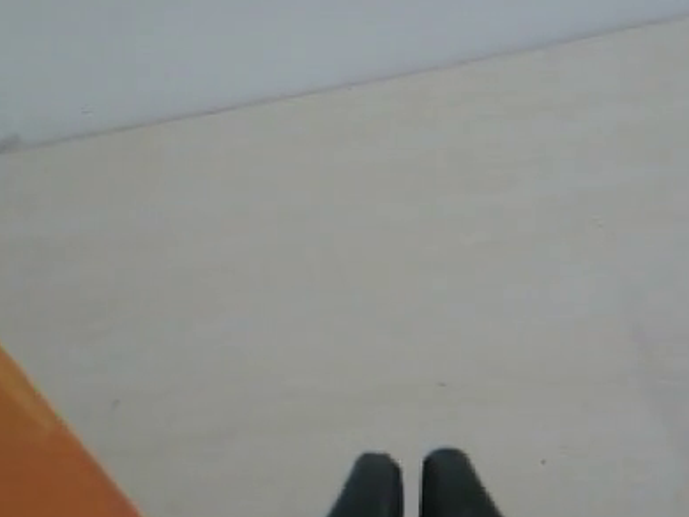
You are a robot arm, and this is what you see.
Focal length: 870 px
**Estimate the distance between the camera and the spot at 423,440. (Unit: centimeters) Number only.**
36.4

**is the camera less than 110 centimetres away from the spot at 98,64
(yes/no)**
Yes.

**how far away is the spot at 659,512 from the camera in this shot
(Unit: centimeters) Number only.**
31.6

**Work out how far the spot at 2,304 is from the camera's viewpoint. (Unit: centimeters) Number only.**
48.8

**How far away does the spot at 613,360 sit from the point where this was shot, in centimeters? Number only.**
37.0

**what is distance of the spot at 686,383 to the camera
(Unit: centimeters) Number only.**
35.2

